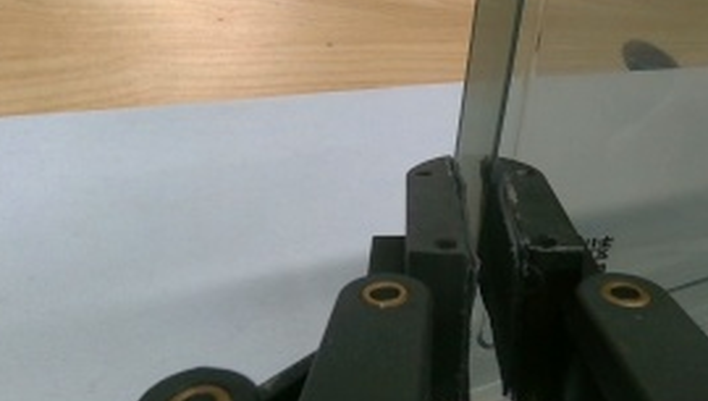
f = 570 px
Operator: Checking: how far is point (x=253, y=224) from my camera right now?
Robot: 17.8 centimetres
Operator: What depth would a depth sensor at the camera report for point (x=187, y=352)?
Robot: 15.3 centimetres
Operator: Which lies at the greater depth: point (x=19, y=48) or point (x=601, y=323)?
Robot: point (x=19, y=48)
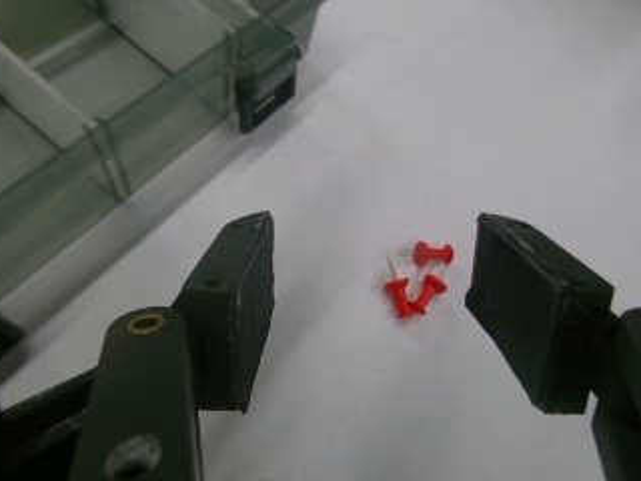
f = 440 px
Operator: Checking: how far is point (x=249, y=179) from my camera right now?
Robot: 15.7 centimetres
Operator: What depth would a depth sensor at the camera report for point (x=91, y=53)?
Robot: 15.9 centimetres
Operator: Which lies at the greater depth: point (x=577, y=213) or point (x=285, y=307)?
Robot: point (x=577, y=213)
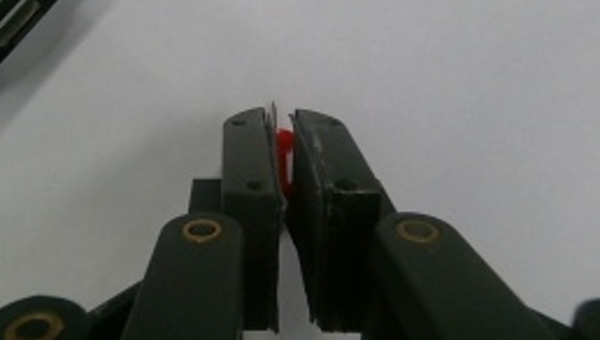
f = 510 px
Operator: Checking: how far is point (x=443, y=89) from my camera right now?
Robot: 12.5 centimetres
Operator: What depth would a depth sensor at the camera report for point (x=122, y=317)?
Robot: 6.3 centimetres
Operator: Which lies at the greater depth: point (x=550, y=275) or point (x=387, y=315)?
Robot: point (x=550, y=275)
